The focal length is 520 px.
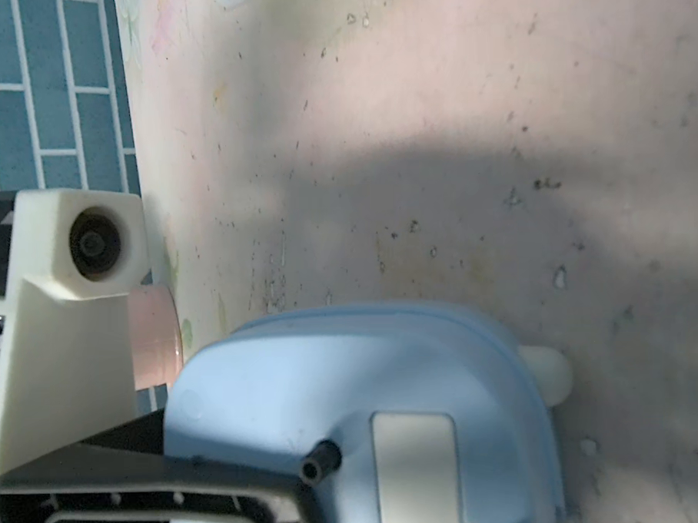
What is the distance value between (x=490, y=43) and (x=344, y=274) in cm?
9.6

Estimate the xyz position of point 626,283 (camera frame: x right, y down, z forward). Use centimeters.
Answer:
(5.5, 0.4, 10.3)

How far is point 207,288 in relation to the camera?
36.5 cm

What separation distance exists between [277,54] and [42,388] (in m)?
0.147

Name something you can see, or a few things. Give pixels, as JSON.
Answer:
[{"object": "white knob", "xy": [549, 375]}]

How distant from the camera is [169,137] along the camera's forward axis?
401mm

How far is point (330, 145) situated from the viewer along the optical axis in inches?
7.58

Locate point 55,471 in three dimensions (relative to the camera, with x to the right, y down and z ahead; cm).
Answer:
(-7.0, 4.7, 12.3)

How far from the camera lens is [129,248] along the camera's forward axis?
16.4 centimetres

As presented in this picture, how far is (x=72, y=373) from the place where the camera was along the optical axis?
0.165m

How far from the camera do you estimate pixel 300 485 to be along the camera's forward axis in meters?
0.103

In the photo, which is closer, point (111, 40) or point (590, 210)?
point (590, 210)

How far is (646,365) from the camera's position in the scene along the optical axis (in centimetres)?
10.1

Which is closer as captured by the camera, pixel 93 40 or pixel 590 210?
pixel 590 210

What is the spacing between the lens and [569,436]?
11.8cm

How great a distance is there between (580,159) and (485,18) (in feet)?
0.135

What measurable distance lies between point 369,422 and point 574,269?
55 millimetres

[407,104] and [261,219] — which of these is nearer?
[407,104]
